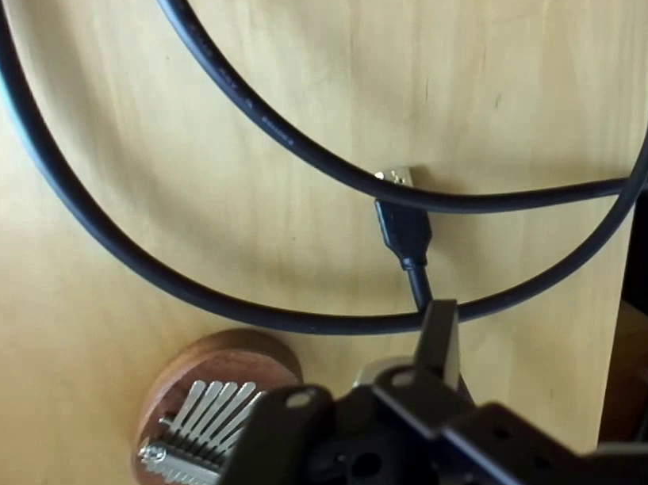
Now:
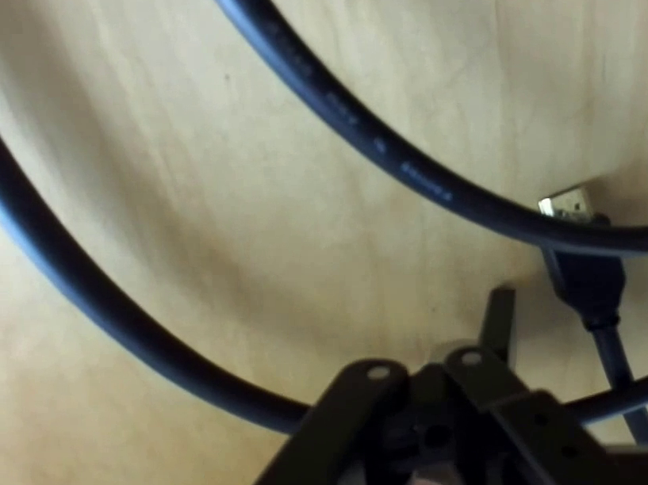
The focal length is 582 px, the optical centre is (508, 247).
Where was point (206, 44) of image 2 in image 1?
[158, 37]
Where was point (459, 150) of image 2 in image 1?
[320, 130]
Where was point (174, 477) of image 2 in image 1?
[87, 326]
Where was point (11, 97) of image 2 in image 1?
[34, 49]
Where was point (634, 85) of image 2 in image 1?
[449, 107]
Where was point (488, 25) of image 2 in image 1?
[345, 53]
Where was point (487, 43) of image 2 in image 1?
[343, 64]
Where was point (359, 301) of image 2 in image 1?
[239, 222]
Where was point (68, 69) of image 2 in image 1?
[71, 39]
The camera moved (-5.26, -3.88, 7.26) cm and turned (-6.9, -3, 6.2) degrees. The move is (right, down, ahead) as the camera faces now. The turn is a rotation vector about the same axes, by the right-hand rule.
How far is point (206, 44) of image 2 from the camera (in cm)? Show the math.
Match in image 1: (158, 37)
Lens distortion: small
With the camera's turn undone = (158, 37) rotated by (6.9, 3, -6.2) degrees = (158, 1)
Disparity in x = 158 - 206 = -48 px
Pixels from centre = 158 - 508 = -350 px
Depth = (focal length × move right - pixels from centre × move ahead) / disparity = (582 × (-5.26) - (-350) × 7.26) / (-48) = (-3061.32 - (-2541)) / (-48) = -520.32 / (-48) = 10.8 cm
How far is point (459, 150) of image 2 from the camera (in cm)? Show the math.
Match in image 1: (320, 130)
Lens distortion: small
With the camera's turn undone = (320, 130) rotated by (6.9, 3, -6.2) degrees = (333, 78)
Disparity in x = 333 - 459 = -126 px
Pixels from centre = 333 - 508 = -175 px
Depth = (focal length × move right - pixels from centre × move ahead) / disparity = (582 × (-5.26) - (-175) × 7.26) / (-126) = (-3061.32 - (-1270.5)) / (-126) = -1790.82 / (-126) = 14.2 cm
